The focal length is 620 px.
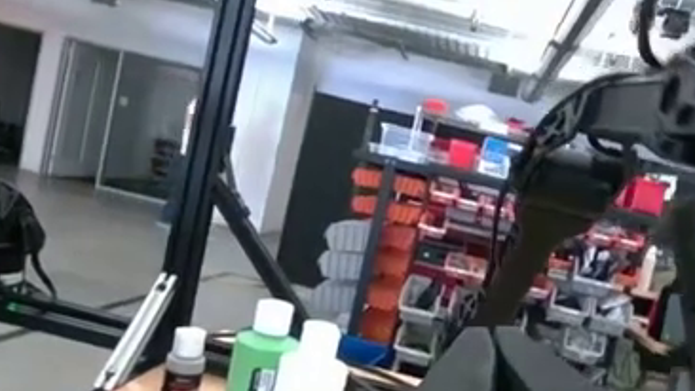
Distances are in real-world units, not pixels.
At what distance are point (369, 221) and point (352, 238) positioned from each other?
0.363 feet

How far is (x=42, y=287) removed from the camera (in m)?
0.860

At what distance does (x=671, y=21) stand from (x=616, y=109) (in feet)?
13.397

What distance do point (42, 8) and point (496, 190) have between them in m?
3.932

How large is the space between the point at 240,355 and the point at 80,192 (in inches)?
195.21

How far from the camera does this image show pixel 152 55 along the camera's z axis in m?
4.790

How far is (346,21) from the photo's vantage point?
15.364 feet

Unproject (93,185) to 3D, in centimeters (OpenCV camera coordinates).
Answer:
(-185.0, -6.3, 485.9)

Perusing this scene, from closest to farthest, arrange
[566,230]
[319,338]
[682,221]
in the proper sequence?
[682,221], [319,338], [566,230]

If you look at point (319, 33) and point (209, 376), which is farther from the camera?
point (319, 33)

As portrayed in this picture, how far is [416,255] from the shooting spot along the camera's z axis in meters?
2.532

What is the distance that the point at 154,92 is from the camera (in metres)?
4.787

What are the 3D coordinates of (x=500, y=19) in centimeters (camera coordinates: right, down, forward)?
(108.8, -123.5, 434.9)

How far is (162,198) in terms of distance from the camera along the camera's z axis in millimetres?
4776

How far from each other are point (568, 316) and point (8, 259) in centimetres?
180.6

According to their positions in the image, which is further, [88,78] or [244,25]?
[88,78]

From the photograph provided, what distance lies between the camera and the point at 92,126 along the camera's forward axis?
4.801 metres

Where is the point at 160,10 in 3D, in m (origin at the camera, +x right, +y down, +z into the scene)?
(-1.326, -1.327, 4.796)

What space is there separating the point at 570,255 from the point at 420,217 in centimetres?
63.7

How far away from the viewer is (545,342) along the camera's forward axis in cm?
215.6

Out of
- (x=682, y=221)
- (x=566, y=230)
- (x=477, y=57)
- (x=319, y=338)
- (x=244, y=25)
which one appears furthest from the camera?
(x=477, y=57)

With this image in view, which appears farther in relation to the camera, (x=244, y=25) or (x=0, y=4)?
(x=0, y=4)

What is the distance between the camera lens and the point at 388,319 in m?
2.608
